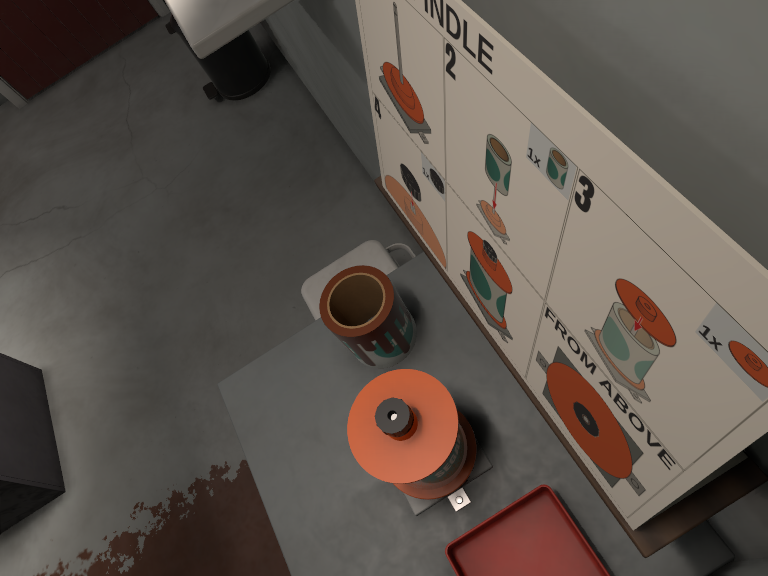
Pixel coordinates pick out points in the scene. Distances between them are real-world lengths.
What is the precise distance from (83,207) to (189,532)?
146.9 cm

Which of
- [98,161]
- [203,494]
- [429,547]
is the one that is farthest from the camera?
[98,161]

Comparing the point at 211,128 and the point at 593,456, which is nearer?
the point at 593,456

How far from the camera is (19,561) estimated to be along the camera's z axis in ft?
5.92

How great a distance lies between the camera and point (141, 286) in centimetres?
216.1

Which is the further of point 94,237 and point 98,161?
point 98,161

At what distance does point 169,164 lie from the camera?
7.922 ft

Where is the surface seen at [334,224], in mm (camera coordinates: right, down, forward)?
(-172, -221, 2033)

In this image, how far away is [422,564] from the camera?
73.5 centimetres

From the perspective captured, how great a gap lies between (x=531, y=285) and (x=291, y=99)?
7.089 feet

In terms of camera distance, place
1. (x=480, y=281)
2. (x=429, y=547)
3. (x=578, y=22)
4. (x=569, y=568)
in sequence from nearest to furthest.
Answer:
(x=578, y=22), (x=480, y=281), (x=569, y=568), (x=429, y=547)

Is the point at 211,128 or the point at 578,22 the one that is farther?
the point at 211,128

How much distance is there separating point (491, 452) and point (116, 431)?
5.083ft

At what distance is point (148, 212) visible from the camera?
2.32 meters

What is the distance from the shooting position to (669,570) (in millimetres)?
660

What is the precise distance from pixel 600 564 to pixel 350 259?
1.02 m

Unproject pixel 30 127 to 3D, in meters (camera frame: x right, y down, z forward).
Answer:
(-1.706, -0.774, 2.818)

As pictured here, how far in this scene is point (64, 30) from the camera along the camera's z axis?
2766 millimetres

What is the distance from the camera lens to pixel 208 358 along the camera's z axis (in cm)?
193.6

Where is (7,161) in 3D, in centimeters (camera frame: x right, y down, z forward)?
(-177.2, -59.5, 274.8)

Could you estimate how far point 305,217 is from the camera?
2084mm

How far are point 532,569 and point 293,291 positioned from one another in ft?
4.56

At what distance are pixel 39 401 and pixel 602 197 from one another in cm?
218.9
